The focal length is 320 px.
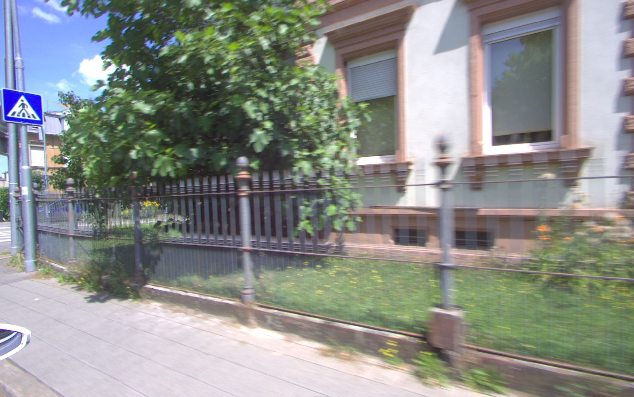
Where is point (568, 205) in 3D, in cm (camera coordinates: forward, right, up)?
(385, 298, -2)

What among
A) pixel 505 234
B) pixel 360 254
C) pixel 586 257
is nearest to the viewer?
pixel 586 257

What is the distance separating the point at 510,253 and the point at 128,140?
5.42 m

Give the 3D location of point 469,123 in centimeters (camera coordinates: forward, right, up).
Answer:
(519, 243, 125)

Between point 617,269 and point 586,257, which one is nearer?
point 617,269

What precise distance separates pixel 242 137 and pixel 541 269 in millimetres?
4483

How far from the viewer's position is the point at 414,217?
18.5 feet

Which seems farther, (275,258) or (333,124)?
(275,258)

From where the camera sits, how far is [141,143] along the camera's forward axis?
4.24 m

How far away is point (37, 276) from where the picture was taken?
5985 mm

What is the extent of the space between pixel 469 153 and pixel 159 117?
4.58 meters

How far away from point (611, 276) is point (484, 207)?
174 centimetres

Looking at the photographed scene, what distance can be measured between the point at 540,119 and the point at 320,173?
3499 mm

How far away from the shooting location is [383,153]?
251 inches

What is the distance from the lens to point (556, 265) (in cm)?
408

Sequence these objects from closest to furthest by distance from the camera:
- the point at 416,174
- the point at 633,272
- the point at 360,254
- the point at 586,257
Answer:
the point at 633,272 → the point at 586,257 → the point at 416,174 → the point at 360,254

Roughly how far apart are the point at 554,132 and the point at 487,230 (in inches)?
66.2

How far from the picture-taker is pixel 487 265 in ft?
16.5

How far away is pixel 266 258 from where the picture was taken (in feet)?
20.5

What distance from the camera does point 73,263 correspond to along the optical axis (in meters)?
5.33

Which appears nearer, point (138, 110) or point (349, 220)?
point (138, 110)

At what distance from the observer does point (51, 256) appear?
21.0 ft

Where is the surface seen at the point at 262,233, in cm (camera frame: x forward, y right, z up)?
(667, -113, -56)
